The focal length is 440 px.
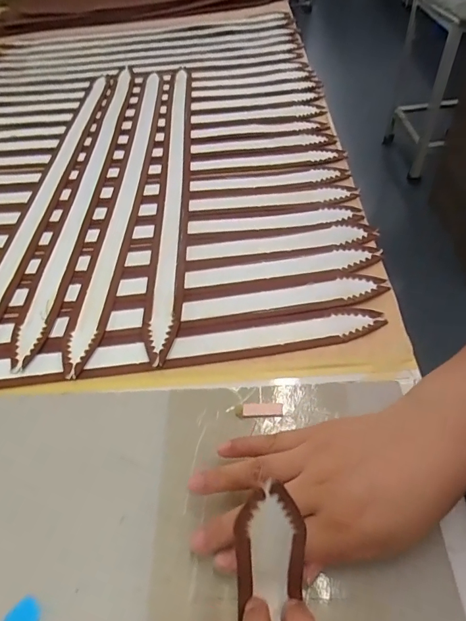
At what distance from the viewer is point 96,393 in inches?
13.55

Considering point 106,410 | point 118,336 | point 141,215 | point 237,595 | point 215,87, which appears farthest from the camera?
point 215,87

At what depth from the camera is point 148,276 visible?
0.418 meters

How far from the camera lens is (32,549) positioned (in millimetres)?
275

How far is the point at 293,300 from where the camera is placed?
38.4cm

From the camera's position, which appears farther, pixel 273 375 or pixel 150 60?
pixel 150 60

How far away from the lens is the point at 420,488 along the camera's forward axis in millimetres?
232

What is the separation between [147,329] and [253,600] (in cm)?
21.2

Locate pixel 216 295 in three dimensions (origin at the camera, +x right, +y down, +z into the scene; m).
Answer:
(-0.015, -0.013, 0.398)

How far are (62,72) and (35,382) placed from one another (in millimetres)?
643

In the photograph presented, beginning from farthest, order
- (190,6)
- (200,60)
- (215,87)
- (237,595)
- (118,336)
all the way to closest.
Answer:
(190,6) → (200,60) → (215,87) → (118,336) → (237,595)

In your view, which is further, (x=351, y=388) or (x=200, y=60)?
(x=200, y=60)

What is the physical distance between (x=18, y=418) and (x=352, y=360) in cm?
26.2

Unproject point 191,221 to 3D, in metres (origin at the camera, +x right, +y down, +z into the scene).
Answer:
(-0.045, -0.096, 0.471)

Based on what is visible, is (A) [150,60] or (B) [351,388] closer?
(B) [351,388]

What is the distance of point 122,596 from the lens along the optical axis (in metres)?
0.262

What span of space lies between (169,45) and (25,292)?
0.600 metres

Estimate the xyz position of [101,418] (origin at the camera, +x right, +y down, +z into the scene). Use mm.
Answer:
(-99, 82, 331)

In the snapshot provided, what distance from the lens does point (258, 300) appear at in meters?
0.390

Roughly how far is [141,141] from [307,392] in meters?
0.408

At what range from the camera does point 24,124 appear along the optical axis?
64.3cm

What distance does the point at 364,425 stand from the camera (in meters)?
0.269

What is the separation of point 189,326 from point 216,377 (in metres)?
0.056
